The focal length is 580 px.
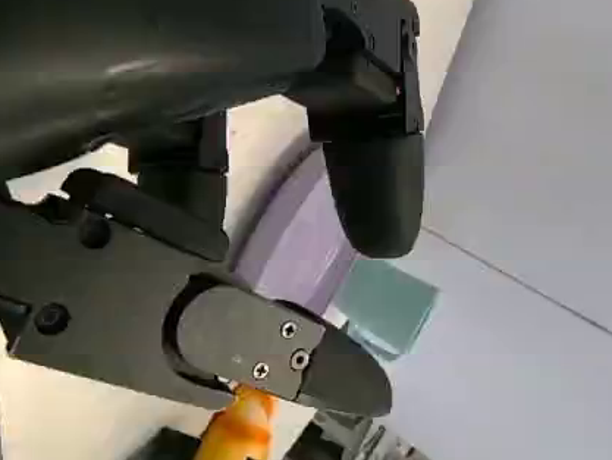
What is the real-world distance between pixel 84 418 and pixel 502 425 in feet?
2.104

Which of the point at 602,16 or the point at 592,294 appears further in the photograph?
the point at 592,294

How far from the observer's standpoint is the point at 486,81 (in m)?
0.622

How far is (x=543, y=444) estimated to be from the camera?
74.9 cm

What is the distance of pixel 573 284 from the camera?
642 millimetres

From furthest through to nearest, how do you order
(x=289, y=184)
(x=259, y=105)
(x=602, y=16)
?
(x=602, y=16), (x=289, y=184), (x=259, y=105)

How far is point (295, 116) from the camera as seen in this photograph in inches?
13.66

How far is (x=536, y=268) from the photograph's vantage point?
66.4cm

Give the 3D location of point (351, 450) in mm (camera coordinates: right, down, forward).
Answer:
(137, 659, 1735)

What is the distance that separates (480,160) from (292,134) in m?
0.368

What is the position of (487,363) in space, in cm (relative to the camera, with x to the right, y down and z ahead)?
(24.1, 17.7, 75.9)

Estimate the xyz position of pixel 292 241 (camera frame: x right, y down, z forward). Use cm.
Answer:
(-0.9, 0.8, 41.4)

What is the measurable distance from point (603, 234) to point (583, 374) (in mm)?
183

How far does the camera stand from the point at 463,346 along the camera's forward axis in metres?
0.776

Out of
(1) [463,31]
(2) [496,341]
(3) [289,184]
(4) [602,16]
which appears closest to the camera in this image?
(3) [289,184]

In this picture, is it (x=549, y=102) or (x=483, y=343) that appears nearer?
(x=549, y=102)

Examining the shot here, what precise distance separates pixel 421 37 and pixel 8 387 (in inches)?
16.59

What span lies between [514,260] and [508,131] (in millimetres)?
158

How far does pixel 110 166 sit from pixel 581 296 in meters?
0.579

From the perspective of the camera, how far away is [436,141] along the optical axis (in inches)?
26.99

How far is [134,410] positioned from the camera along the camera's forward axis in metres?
0.340

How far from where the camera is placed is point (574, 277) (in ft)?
2.090

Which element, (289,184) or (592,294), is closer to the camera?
(289,184)
